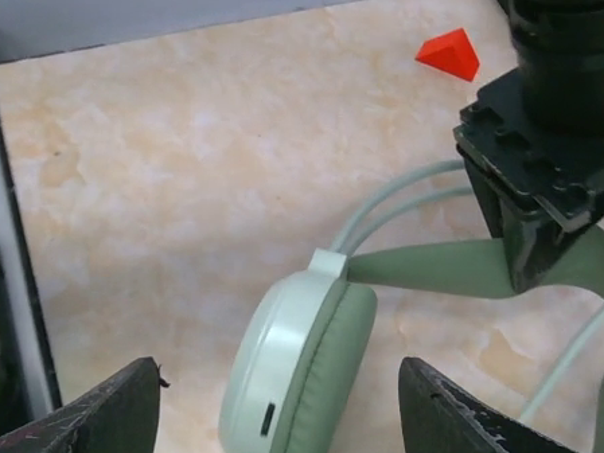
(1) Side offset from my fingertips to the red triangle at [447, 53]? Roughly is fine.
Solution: Estimate: 12 cm to the right.
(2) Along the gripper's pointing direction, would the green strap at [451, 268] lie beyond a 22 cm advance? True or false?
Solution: false
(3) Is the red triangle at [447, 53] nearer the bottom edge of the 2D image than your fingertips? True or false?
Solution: False.
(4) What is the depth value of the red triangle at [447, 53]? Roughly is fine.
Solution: Roughly 45 cm from the viewpoint.
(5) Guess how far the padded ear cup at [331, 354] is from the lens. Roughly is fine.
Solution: It's roughly 23 cm from the lens.
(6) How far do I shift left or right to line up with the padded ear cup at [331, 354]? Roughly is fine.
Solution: 2 cm to the right.
